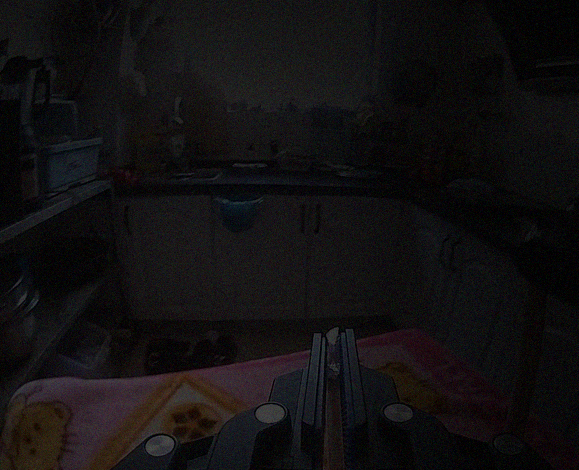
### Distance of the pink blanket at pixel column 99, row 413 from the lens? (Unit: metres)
approx. 0.433m

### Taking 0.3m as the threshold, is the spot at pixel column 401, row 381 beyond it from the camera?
yes

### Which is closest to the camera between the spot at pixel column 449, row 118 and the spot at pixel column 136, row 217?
the spot at pixel column 136, row 217

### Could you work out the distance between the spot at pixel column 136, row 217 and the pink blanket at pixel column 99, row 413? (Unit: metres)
approx. 1.108m

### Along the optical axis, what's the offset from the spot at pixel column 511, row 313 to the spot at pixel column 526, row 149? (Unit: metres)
approx. 0.573m

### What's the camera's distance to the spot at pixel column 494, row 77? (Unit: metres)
approx. 1.538m

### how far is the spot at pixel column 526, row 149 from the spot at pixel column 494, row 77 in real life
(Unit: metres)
approx. 0.492m

